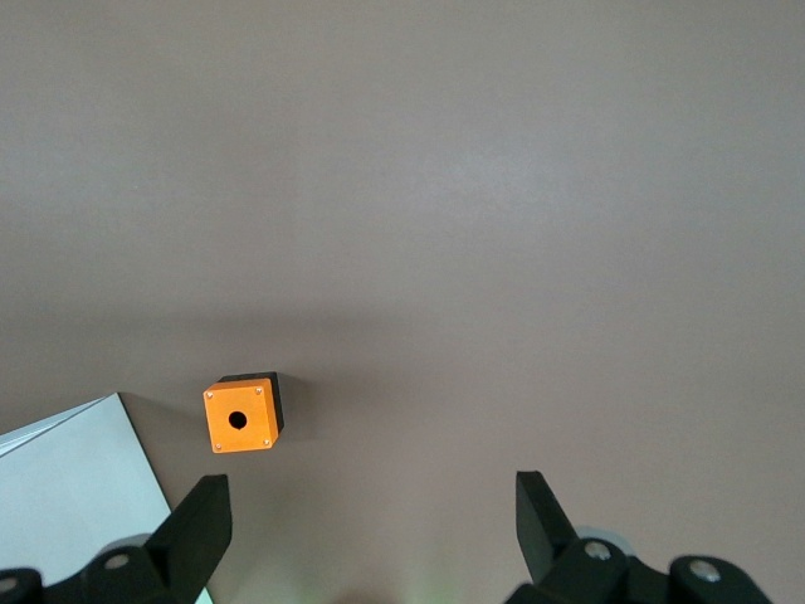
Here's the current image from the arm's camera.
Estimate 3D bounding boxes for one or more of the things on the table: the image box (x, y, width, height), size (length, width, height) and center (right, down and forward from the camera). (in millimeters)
orange and black cube: [204, 372, 80, 81]; [84, 80, 63]; [-188, 129, 600] mm

